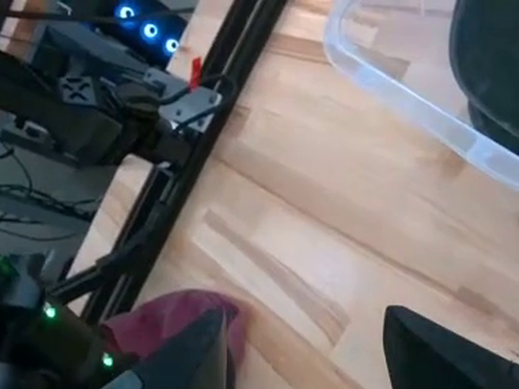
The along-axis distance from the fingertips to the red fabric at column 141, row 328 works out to 36 centimetres.
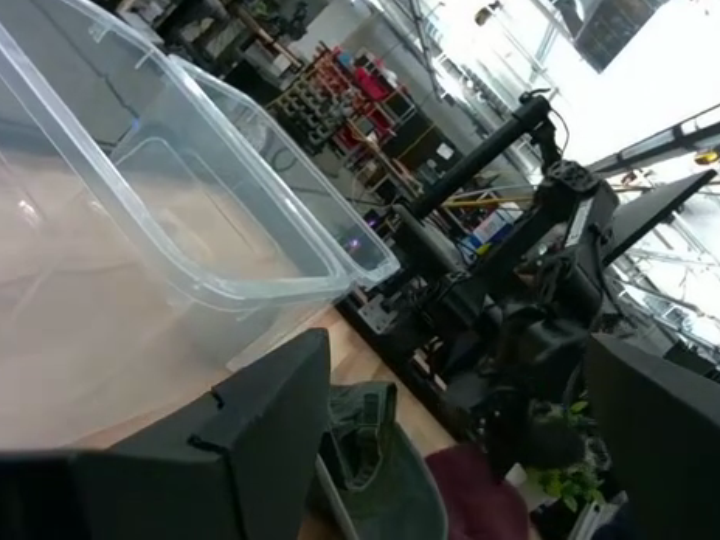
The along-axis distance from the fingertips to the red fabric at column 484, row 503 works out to 28 centimetres.
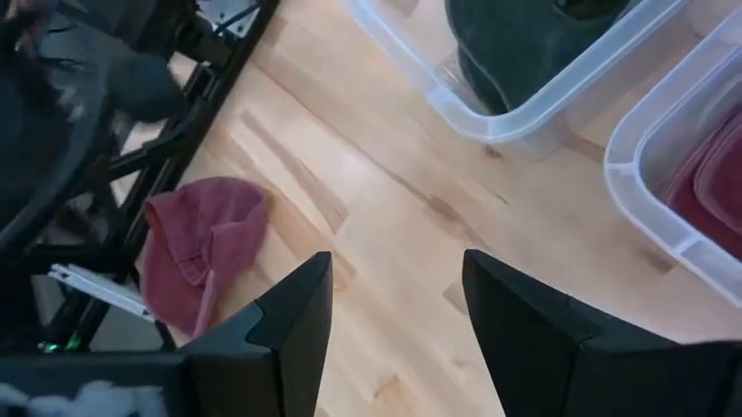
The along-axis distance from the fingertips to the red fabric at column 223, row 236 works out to 28 centimetres.
